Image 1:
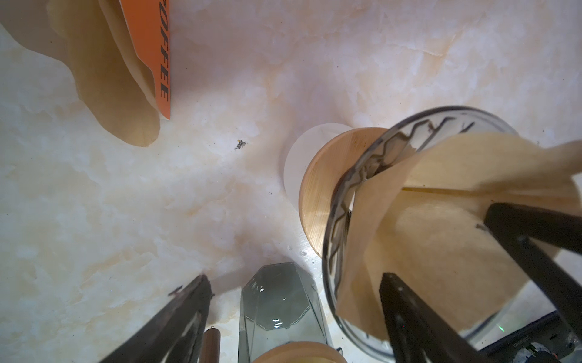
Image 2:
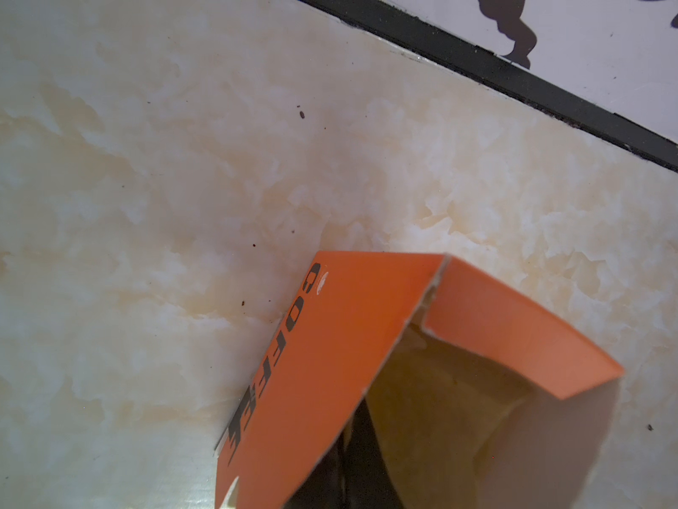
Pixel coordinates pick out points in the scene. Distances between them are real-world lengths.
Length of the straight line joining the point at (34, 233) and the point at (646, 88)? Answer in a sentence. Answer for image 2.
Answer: The direct distance between the point at (34, 233) and the point at (646, 88) works out to 415mm.
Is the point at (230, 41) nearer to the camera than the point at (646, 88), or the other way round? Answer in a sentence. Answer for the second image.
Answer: Depth-wise, of the point at (646, 88) and the point at (230, 41), the nearer is the point at (230, 41).
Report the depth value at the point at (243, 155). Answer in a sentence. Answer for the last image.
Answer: The photo places the point at (243, 155) at a depth of 150mm.
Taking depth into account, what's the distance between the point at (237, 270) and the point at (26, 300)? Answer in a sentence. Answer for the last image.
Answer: The point at (237, 270) and the point at (26, 300) sit about 89mm from each other.
